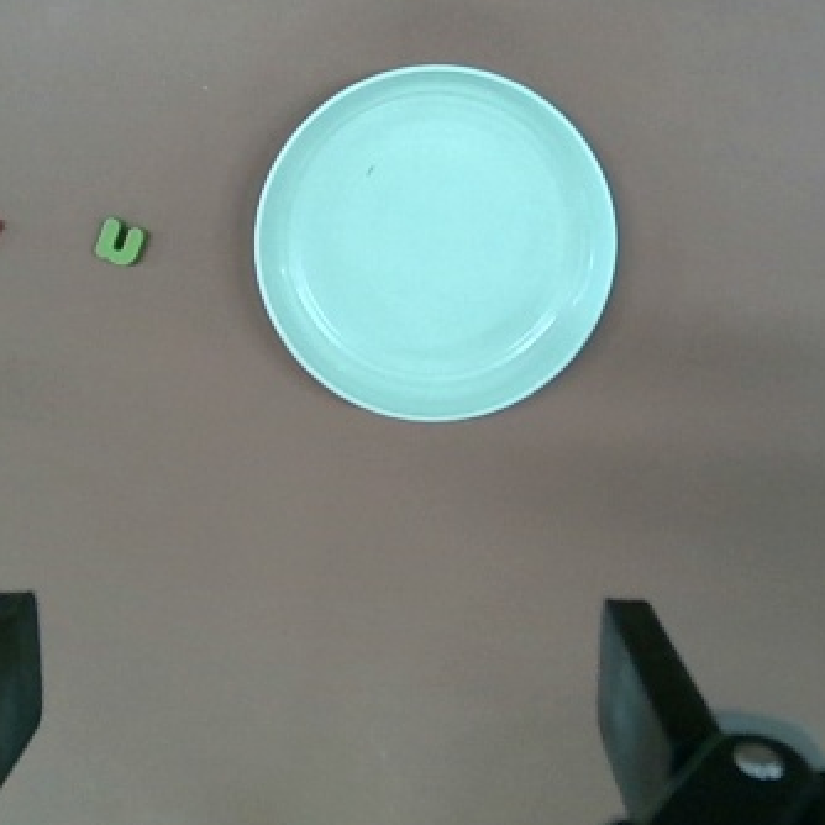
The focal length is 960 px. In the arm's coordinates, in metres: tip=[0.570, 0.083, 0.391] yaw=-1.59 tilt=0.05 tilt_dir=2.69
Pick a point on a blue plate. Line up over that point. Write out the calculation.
Blue plate: pixel (438, 221)
Where the gripper would land: (380, 267)
Offset right in the image ≈ 0.033 m
Offset up in the image ≈ 0.027 m
Image right, in the arm's axes = (cos(yaw), sin(yaw)) = (cos(-1.59), sin(-1.59)) = (-0.019, -1.000)
Image up, in the arm's axes = (-sin(yaw), cos(yaw)) = (1.000, -0.019)
Move = offset right × image right + offset up × image up = 0.033 × (-0.019, -1.000) + 0.027 × (1.000, -0.019) = (0.026, -0.034) m
Goal = tip + move = (0.570, 0.083) + (0.026, -0.034) = (0.596, 0.049) m
Length of the move = √(0.026² + (-0.034)²) = 0.043 m
Lined up already (within 0.02 m)? 0.043 ≥ 0.02, so no
